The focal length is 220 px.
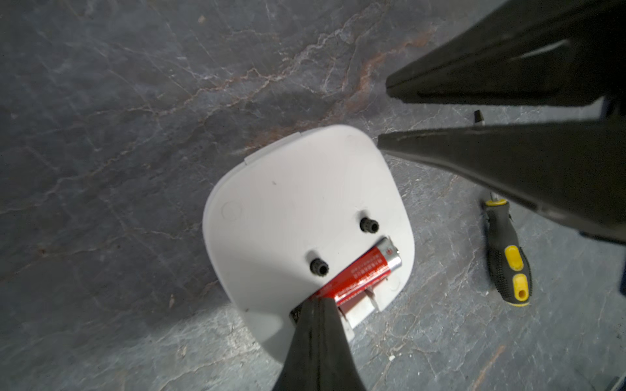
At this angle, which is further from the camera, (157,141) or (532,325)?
(532,325)

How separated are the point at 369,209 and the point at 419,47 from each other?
0.138 m

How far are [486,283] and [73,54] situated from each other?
30.9 centimetres

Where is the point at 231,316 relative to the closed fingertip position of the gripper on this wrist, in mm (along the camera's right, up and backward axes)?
(-46, -14, -23)

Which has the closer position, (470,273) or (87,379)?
(87,379)

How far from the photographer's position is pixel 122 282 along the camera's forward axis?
10.1 centimetres

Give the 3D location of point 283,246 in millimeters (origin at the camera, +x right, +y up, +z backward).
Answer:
(-13, -21, -88)

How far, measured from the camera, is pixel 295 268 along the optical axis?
8.9 cm

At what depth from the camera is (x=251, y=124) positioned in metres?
0.121

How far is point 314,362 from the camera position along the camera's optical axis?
0.208 feet

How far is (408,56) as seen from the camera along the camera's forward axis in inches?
6.37

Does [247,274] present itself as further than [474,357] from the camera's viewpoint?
No

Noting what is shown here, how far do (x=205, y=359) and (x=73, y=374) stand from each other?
5.2cm

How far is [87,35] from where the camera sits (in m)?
0.096

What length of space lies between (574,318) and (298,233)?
14.68 inches

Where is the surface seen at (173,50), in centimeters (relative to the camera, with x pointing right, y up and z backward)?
(-7.0, 6.4, -10.8)

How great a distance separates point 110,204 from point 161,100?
5.1cm

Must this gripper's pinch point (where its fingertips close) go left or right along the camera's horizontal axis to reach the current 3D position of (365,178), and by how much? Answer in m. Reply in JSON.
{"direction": "right", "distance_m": 0.023}

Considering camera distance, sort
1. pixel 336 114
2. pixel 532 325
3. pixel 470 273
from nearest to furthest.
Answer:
pixel 336 114
pixel 470 273
pixel 532 325

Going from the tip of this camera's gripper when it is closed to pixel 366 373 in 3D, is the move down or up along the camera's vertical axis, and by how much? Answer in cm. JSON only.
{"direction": "down", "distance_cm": 6.8}

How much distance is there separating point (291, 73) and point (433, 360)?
22.5cm

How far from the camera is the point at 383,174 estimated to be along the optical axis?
0.105 m

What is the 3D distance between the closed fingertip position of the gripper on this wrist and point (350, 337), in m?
0.019

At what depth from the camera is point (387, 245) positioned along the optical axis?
0.103 m

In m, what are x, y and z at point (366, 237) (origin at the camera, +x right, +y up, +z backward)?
(0.023, -0.020, -0.101)

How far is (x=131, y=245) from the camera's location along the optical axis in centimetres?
10.2

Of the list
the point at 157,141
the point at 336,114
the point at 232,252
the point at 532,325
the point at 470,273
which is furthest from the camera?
the point at 532,325
